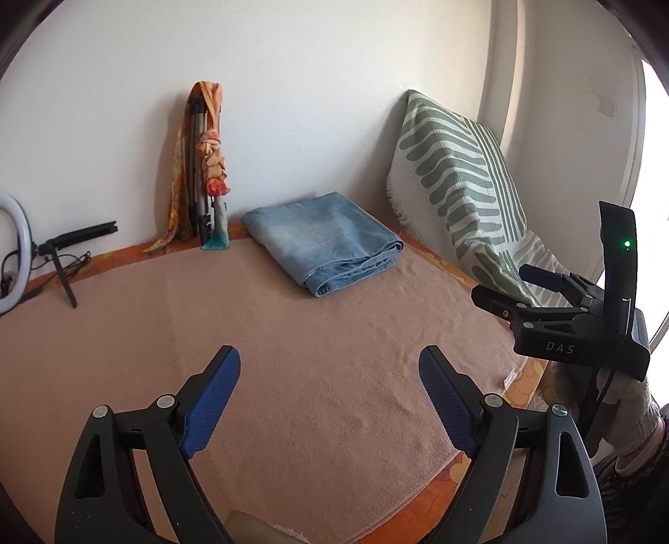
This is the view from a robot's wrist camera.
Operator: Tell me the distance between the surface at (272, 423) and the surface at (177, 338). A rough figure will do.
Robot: 175 millimetres
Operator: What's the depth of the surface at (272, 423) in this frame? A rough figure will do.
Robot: 224 millimetres
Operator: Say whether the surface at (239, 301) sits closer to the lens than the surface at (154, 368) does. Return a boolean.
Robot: False
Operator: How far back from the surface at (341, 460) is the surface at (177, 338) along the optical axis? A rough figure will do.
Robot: 94 millimetres
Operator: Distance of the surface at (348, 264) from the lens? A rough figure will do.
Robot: 410 millimetres
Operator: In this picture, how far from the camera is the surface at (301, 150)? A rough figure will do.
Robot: 507 millimetres
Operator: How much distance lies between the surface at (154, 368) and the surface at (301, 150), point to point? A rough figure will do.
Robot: 490 millimetres
